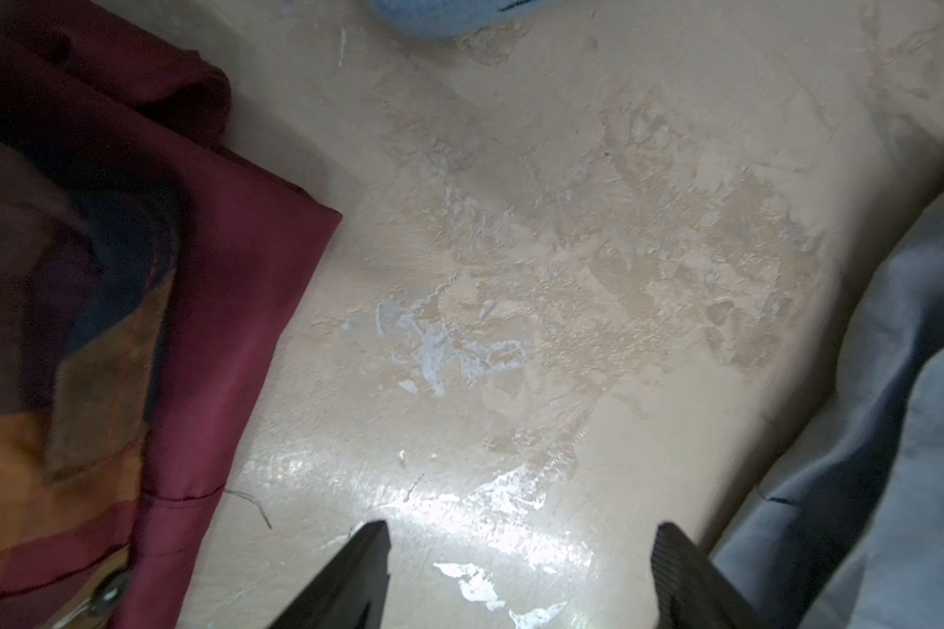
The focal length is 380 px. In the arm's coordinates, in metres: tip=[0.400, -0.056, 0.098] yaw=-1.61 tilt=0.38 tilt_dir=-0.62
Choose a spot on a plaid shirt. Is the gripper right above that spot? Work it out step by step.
Plaid shirt: at (111, 379)
Spot straight below the gripper: (475, 418)
Gap right in the image ≈ -0.102 m
Gap up in the image ≈ 0.036 m
Image right, in the arm's axes = (cos(yaw), sin(yaw)) = (cos(-1.61), sin(-1.61)) = (-0.039, -0.999)
Image up, in the arm's axes = (-sin(yaw), cos(yaw)) = (0.999, -0.039)
Move = gap right × image right + gap up × image up = -0.102 × (-0.039, -0.999) + 0.036 × (0.999, -0.039) = (0.040, 0.100) m
New position = tip + move = (0.400, -0.056) + (0.040, 0.100) = (0.440, 0.044) m
Distance to move = √(0.040² + 0.100²) = 0.108 m
Lined up (within 0.02 m)? 0.108 ≥ 0.02, so no
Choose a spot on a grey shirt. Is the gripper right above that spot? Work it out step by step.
Grey shirt: at (938, 412)
Spot straight below the gripper: (475, 418)
Gap right in the image ≈ 0.197 m
Gap up in the image ≈ 0.005 m
Image right, in the arm's axes = (cos(yaw), sin(yaw)) = (cos(-1.61), sin(-1.61)) = (-0.039, -0.999)
Image up, in the arm's axes = (-sin(yaw), cos(yaw)) = (0.999, -0.039)
Move = gap right × image right + gap up × image up = 0.197 × (-0.039, -0.999) + 0.005 × (0.999, -0.039) = (-0.003, -0.197) m
New position = tip + move = (0.400, -0.056) + (-0.003, -0.197) = (0.397, -0.253) m
Distance to move = √((-0.003)² + (-0.197)²) = 0.197 m
Lined up (within 0.02 m)? 0.197 ≥ 0.02, so no
